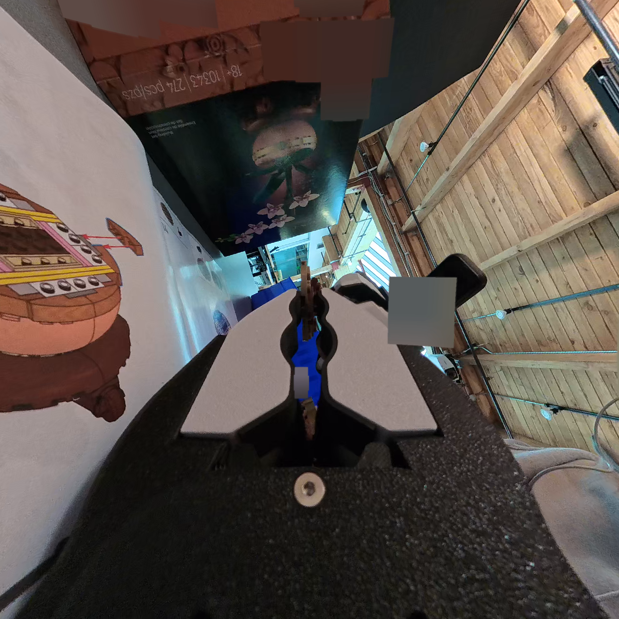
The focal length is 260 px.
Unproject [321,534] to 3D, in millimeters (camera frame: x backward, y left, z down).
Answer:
(-44, -2, 38)

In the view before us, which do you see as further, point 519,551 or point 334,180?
point 334,180

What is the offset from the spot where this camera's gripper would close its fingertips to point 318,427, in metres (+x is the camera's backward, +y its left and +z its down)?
(0.034, -0.003, 0.059)

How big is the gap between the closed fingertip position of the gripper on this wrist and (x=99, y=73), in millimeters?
178

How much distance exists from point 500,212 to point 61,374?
3919 mm

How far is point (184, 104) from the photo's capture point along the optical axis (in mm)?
181

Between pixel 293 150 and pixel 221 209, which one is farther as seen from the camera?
pixel 221 209

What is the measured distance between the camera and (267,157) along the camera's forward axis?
0.247m

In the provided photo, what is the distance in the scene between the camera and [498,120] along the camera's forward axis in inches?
99.40

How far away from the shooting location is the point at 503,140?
2749 mm

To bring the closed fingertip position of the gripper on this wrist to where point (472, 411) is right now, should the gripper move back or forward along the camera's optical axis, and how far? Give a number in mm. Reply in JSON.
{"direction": "back", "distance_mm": 77}

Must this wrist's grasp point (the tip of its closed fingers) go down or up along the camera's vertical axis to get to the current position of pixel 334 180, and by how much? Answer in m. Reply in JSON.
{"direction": "up", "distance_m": 0.146}

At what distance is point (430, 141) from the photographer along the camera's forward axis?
377.5 cm

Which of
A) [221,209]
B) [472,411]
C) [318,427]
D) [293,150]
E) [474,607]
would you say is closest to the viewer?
[474,607]

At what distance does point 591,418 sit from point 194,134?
412.9 centimetres

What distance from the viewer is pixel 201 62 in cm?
16.2

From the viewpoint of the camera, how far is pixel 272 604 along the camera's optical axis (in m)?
0.038

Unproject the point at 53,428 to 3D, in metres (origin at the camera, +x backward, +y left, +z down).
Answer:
(-0.063, 0.062, 0.029)

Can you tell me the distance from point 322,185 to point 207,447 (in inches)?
12.32

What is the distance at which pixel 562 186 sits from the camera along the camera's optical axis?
2.352 m

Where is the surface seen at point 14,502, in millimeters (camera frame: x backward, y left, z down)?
(-52, 59, 38)

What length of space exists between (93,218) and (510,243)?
3.893m

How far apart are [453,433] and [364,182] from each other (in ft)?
18.261

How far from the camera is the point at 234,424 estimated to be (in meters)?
0.066

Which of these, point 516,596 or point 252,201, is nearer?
point 516,596

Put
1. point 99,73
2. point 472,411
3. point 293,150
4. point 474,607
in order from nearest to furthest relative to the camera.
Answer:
point 474,607
point 472,411
point 99,73
point 293,150

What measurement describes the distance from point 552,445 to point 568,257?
2.431m
